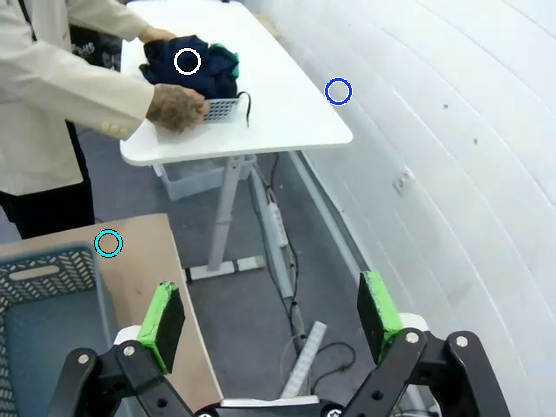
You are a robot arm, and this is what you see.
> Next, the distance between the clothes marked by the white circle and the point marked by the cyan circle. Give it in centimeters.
Approx. 43.2 centimetres.
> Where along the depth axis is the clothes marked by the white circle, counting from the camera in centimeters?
Approx. 64.0 centimetres.
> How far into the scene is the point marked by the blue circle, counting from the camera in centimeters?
Approx. 157.7 centimetres.
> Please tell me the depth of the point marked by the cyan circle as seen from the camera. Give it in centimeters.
Approx. 48.7 centimetres.
